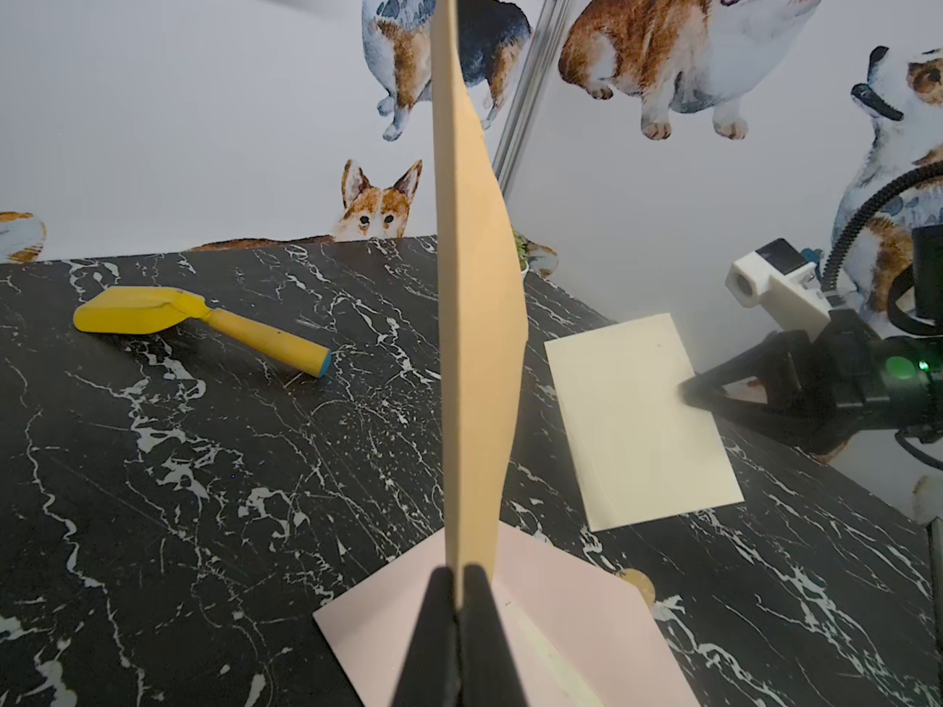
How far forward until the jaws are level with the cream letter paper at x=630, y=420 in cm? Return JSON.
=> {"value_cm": 22.1}
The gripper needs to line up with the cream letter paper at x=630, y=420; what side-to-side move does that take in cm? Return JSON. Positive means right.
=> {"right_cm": 12.3}
